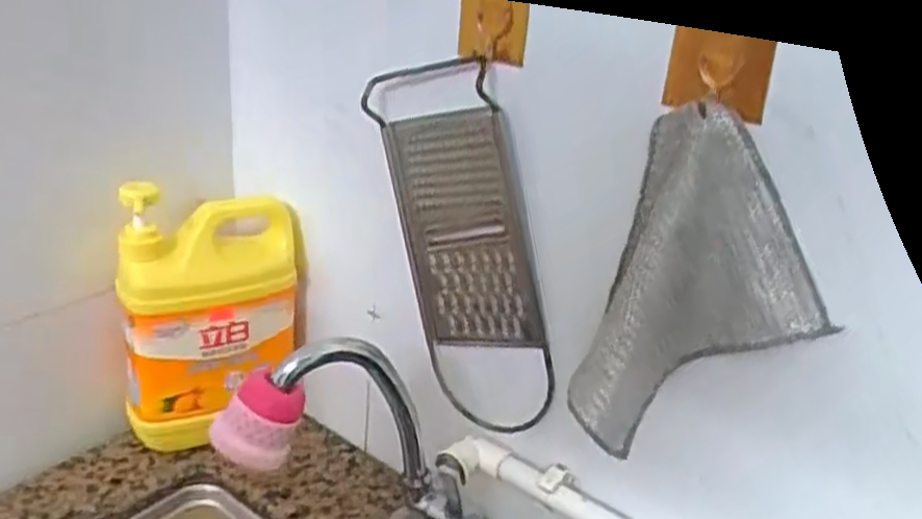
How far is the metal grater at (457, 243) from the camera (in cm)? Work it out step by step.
Edge pixels: (419, 66), (520, 432)
Actual size ≈ 28.5 cm
Size in the image = sqrt((520 - 419)^2 + (432 - 66)^2) = 380 px
Focal length ≈ 820 px
Depth = focal length * actual size / size in the image = 820 * 28.5 / 380 = 61.5 cm
